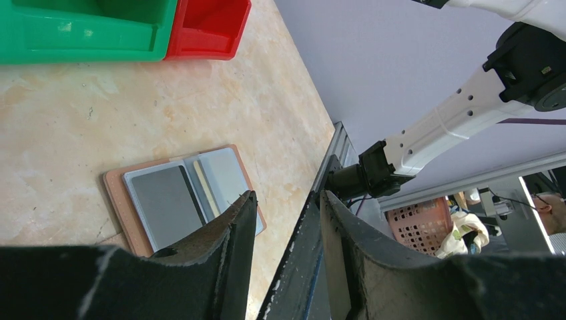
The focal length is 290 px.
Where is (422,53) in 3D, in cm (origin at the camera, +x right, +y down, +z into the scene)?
(33.3, -26.5, 70.9)

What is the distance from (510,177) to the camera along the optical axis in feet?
2.55

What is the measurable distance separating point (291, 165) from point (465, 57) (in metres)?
0.54

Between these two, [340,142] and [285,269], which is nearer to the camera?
[285,269]

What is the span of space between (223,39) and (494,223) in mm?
1119

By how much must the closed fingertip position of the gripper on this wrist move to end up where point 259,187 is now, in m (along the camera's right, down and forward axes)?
(-0.035, 0.015, 0.213)

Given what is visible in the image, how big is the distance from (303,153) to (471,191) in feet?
2.26

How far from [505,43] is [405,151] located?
184 millimetres

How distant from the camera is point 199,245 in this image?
7.9 centimetres

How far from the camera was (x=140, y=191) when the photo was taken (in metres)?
0.20

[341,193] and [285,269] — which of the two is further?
[341,193]

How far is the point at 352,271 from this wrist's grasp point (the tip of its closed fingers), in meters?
0.08

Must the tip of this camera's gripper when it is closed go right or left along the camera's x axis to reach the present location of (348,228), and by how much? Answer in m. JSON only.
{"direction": "right", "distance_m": 0.020}

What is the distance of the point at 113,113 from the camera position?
0.716 feet

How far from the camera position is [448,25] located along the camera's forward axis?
66.9 cm

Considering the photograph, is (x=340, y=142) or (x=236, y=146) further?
(x=340, y=142)

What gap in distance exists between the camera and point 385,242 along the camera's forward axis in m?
0.08

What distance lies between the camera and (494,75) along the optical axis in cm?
33.5

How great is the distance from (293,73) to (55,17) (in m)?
0.50

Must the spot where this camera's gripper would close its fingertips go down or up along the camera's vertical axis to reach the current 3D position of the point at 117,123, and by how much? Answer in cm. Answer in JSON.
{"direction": "up", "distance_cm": 4.8}

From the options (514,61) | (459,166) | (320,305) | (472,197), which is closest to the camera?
(514,61)

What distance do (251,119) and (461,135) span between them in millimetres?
288

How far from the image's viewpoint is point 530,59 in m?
0.30

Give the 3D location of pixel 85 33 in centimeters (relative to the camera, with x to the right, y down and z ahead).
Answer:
(-12.5, -7.9, 17.6)

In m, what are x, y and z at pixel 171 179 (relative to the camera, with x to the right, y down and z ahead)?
(-0.094, 0.015, 0.234)

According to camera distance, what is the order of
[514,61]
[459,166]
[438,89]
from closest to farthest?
1. [514,61]
2. [438,89]
3. [459,166]

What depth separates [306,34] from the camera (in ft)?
2.50
